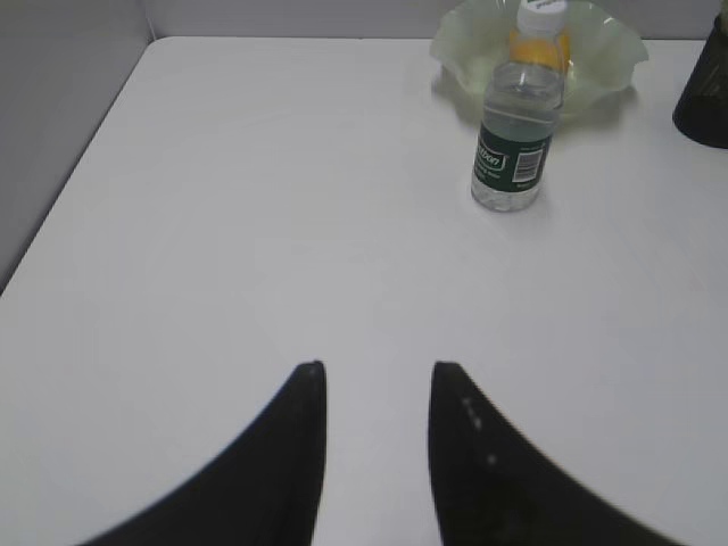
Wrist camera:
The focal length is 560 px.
What distance separates the surface at (529, 188) from the camera in centimetres? Answer in a sentence.
The depth is 47.2 cm.

Distance of the surface at (34, 366) from the lens in centimetres? Tell me briefly.
Roughly 39.0 cm.

For the surface at (568, 377) and the surface at (298, 259), which is farther from the camera? Answer in a sentence.
The surface at (298, 259) is more distant.

So how far is the surface at (559, 85) from the surface at (231, 246) in centimetres? Answer in a sentence.
I get 28.3 cm.

